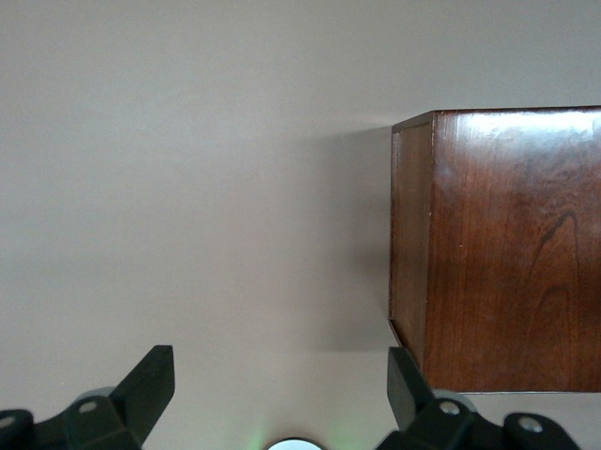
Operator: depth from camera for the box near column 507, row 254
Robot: 41.8 cm
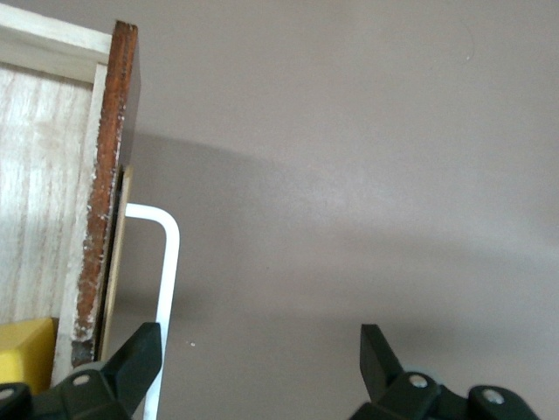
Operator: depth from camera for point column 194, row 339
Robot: 33.9 cm
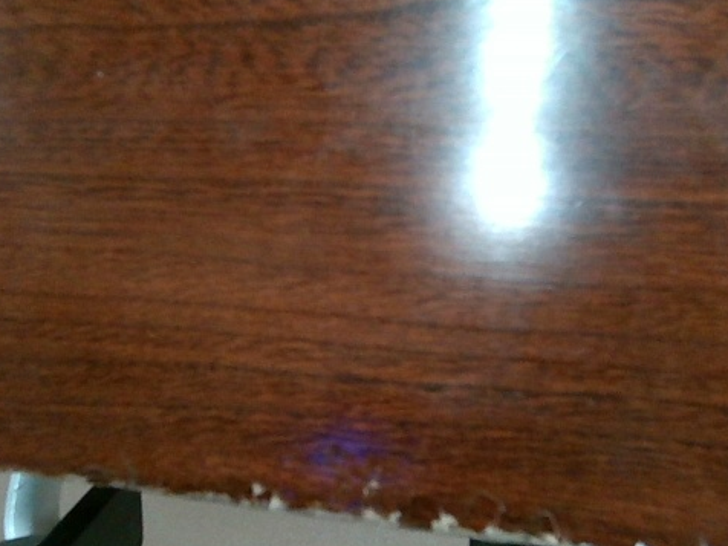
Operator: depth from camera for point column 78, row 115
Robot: 9.9 cm
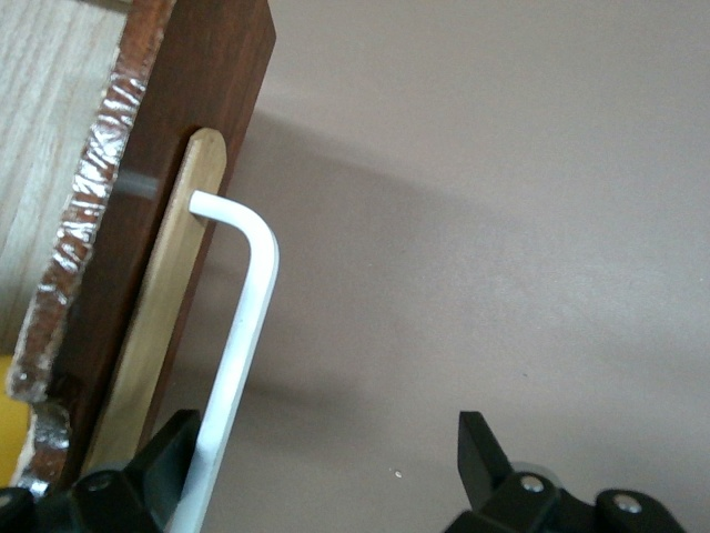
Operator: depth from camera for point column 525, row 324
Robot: 28.9 cm
